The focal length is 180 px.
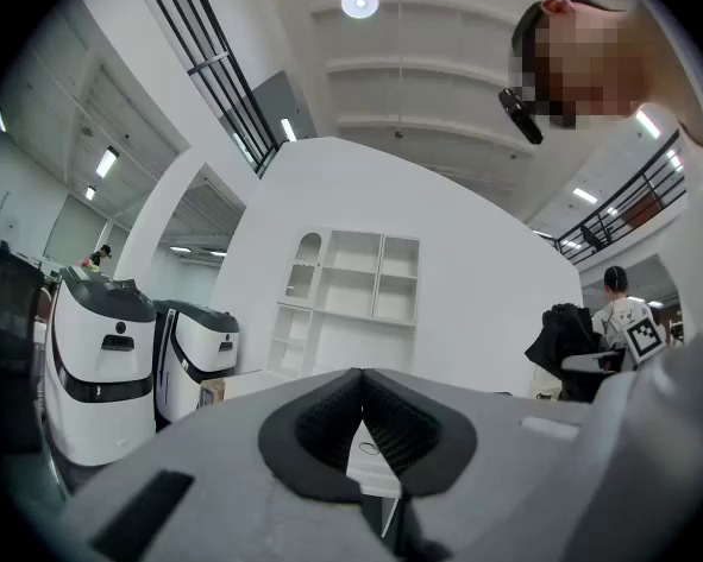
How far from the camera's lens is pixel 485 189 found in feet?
15.07

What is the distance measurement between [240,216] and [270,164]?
884 mm

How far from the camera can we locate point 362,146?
210.9 cm

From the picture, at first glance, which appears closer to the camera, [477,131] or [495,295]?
[495,295]

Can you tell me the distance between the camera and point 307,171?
206.4cm

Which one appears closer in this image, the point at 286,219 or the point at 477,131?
the point at 286,219

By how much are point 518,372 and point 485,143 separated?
6.05 m

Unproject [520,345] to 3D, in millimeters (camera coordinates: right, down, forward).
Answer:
(1456, 561, 1146)

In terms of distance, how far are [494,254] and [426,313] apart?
0.91 m

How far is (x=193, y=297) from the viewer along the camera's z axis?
4579 mm

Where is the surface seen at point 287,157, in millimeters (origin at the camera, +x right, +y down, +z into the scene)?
(-951, -1802, 2263)

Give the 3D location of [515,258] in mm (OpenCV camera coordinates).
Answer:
(1605, -226, 1374)

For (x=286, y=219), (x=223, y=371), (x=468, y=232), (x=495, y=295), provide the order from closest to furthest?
(x=223, y=371), (x=495, y=295), (x=468, y=232), (x=286, y=219)

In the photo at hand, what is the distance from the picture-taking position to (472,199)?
1.64 meters

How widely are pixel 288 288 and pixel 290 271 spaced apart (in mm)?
128

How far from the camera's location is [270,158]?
2.39m

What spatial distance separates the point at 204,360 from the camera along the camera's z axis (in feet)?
3.15

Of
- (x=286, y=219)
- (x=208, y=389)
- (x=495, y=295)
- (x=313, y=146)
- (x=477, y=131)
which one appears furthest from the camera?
(x=477, y=131)

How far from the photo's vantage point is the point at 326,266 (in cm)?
130.7

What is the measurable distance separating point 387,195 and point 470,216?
897 mm

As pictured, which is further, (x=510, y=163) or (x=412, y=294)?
(x=510, y=163)

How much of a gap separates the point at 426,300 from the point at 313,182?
1808mm

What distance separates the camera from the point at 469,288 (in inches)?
53.80
